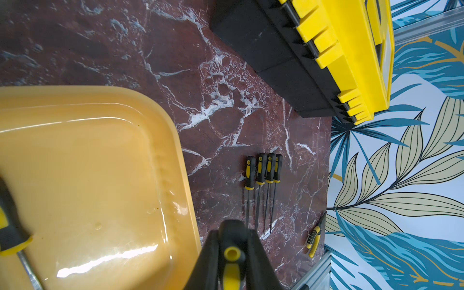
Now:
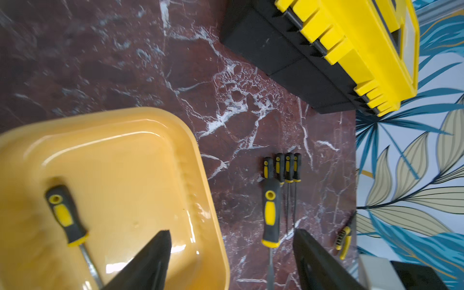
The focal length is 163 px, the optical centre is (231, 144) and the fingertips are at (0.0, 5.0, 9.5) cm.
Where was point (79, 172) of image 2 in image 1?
[23, 160]
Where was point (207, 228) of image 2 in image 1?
[183, 229]
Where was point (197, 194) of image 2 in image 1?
[175, 192]
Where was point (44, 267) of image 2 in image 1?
out of view
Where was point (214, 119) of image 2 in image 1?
[198, 111]
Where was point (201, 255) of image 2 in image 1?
[175, 258]
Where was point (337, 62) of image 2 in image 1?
[327, 66]
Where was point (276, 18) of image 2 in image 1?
[273, 10]
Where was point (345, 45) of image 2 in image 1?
[336, 50]
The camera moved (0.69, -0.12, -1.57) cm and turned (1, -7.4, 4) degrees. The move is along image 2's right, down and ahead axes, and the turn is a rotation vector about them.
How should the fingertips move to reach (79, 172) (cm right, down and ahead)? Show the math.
In image 1: (23, 160)
Lens distortion: small
Corrected for the turn = (23, 160) rotated by (-1, 7.4, -4) degrees = (72, 172)
Parallax in x = 72 - 79 = -7 px, too small to triangulate
Estimated depth ≈ 17.6 cm
Right of the camera ≈ -16.5 cm
Down from the camera ≈ 2.9 cm
Offset = (right, down, depth) - fingertips = (-16.5, 2.9, 17.6) - (0.0, 5.0, 9.5) = (-16.5, -2.1, 8.1) cm
Between the fingers? no
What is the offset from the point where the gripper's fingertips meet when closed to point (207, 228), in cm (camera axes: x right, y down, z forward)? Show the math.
In image 1: (183, 229)
Lens distortion: small
Corrected for the turn = (183, 229) rotated by (-1, 7.4, -4) degrees = (211, 233)
Parallax in y = 233 - 228 = 5 px, too small to triangulate
Estimated depth ≈ 21.2 cm
Right of the camera ≈ -3.1 cm
Down from the camera ≈ 10.3 cm
Offset = (right, down, depth) - fingertips = (-3.1, 10.3, 21.2) - (0.0, 5.0, 9.5) = (-3.1, 5.3, 11.7) cm
Between the fingers? no
